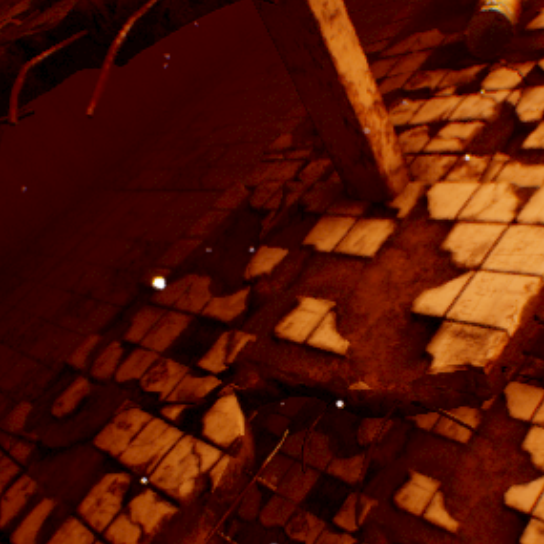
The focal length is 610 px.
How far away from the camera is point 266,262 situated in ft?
21.9

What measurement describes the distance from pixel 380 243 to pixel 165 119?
8.46 metres

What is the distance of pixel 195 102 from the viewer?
13.1m

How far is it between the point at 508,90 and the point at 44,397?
6.27m

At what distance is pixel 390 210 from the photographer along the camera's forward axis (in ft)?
20.7

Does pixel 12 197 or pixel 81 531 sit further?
pixel 12 197

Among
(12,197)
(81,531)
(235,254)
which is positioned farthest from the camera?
(12,197)

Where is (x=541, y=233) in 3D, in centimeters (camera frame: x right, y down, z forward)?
(215, -27, 488)

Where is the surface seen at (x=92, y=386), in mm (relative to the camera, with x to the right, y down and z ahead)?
(-1944, 1292, 6641)

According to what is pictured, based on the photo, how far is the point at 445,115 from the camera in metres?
7.25

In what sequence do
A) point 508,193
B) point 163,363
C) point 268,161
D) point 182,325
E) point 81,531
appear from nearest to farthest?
1. point 81,531
2. point 508,193
3. point 163,363
4. point 182,325
5. point 268,161

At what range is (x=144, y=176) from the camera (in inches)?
442

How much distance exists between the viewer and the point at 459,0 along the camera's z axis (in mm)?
9001

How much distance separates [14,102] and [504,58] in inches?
250

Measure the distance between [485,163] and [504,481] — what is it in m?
3.58

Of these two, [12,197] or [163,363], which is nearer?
[163,363]

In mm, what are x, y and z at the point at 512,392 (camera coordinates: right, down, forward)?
(3107, 1574, 7565)

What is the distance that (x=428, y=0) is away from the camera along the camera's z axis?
33.9 ft

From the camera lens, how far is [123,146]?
506 inches

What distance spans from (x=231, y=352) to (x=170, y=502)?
1.58 metres

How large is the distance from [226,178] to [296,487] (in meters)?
4.53

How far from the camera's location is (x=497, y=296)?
458cm
